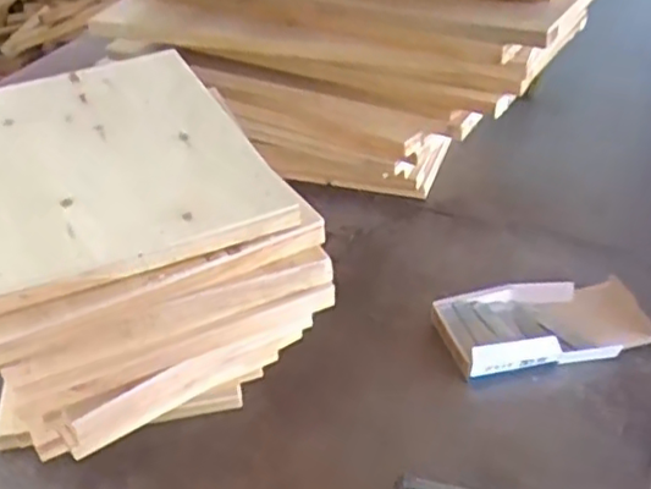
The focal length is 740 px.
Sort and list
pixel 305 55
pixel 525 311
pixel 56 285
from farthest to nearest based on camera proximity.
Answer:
pixel 305 55 → pixel 525 311 → pixel 56 285

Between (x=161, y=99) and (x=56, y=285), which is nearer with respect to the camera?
(x=56, y=285)

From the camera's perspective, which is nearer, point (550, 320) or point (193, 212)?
point (193, 212)

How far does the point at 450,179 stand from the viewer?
4.129ft

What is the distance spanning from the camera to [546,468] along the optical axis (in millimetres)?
791

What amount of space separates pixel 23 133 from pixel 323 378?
17.19 inches

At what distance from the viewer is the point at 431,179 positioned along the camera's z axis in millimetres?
1239

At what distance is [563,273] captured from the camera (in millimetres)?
1105

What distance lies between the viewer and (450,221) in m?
1.215

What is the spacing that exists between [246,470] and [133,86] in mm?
441

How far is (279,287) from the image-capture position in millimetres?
640

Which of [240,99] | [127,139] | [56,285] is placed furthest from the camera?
[240,99]

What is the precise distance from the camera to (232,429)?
85.1 centimetres

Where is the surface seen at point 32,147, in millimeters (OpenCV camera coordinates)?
(-284, -94, 712)

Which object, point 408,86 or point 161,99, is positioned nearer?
point 161,99

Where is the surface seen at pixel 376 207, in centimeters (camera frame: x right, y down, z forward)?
(8.6, -6.2, 125.0)

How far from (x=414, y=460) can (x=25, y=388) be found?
0.441 meters

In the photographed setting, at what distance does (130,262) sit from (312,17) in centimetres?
65.7

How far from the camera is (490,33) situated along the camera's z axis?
1.033m

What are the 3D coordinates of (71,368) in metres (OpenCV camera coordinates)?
(-0.205, 0.100, 0.593)

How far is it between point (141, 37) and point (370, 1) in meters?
0.418

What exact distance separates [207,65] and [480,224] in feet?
1.749

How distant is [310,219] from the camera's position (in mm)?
622
